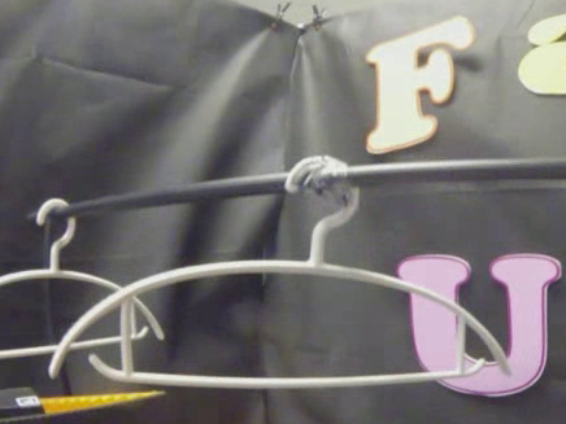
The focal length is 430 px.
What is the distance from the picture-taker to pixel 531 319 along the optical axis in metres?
0.567

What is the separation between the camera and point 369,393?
29.21 inches

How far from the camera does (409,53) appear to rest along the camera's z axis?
0.873m

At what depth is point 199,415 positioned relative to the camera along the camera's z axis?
73.8 cm

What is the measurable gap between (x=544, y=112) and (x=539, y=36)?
0.217 meters

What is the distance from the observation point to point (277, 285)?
3.023ft

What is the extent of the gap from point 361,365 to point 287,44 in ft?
3.188

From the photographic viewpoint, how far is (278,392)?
0.860m

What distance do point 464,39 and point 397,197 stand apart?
0.431m

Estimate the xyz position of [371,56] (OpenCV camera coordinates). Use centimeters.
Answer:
(17.9, -43.7, 95.3)

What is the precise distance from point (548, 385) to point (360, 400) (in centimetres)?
38.0

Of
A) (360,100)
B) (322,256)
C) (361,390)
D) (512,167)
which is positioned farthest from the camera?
(360,100)

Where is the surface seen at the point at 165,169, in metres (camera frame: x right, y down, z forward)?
(-0.248, -0.099, 0.816)

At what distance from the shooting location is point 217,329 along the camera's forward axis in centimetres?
83.0

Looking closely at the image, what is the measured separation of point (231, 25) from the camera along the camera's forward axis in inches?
39.92

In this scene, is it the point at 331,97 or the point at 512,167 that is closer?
the point at 512,167

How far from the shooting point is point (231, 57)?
3.258 feet

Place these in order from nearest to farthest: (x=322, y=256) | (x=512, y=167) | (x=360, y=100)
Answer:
(x=512, y=167)
(x=322, y=256)
(x=360, y=100)

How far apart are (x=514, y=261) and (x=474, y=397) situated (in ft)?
0.969

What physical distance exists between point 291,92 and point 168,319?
27.39 inches

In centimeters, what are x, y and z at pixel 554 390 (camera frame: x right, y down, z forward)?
(42.5, 34.4, 51.2)

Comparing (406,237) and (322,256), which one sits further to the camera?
(406,237)

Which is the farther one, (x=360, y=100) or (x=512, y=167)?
(x=360, y=100)
